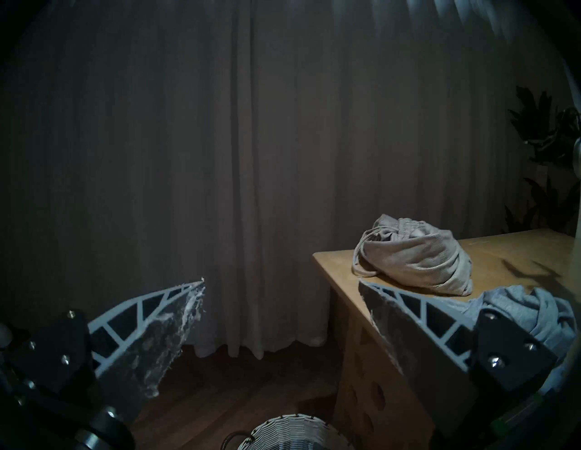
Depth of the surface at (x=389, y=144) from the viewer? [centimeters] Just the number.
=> 110.6
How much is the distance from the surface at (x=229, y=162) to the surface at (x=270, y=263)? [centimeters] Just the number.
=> 50.7
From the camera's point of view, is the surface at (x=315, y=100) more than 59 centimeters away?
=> Yes.
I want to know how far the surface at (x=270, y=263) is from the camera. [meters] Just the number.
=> 1.065
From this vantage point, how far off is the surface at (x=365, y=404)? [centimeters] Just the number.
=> 43.4
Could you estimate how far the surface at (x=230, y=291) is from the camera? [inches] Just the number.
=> 42.1
